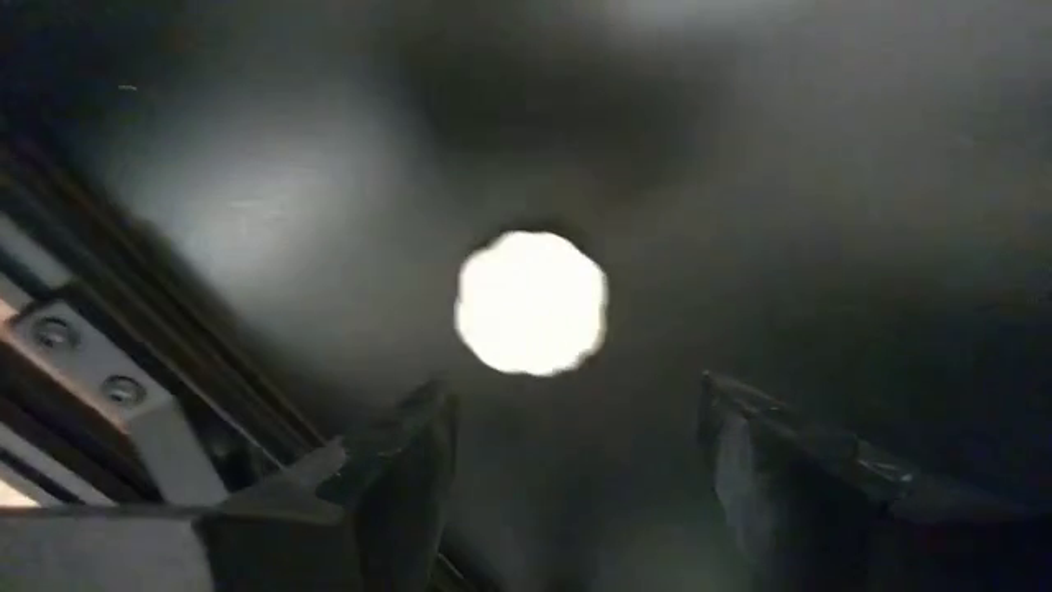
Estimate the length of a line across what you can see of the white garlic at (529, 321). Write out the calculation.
Actual size ≈ 4.0 cm
Endpoints: (525, 373), (537, 232)
Size in pixels = √((537 - 525)² + (373 - 232)²) = 142 px
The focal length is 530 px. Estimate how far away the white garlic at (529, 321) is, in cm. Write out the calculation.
Depth = focal length × actual size / size in pixels = 530 × 4.0 / 142 = 14.9 cm
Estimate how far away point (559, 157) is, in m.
0.141
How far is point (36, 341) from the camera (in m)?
0.129
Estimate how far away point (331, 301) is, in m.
0.159
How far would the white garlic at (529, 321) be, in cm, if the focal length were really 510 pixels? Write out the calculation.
Depth = focal length × actual size / size in pixels = 510 × 4.0 / 142 = 14.4 cm
